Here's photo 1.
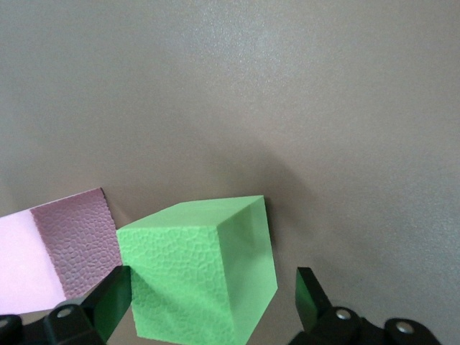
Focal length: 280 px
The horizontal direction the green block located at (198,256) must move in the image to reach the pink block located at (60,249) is left.
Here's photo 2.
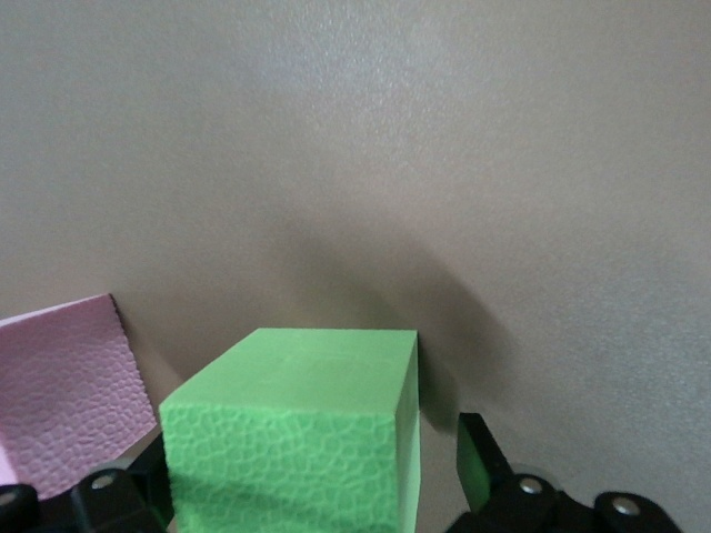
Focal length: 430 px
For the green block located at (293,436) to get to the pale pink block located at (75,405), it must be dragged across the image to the left.
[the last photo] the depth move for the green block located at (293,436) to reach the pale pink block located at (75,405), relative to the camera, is farther
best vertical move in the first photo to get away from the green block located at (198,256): down
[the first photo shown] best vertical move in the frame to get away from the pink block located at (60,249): down
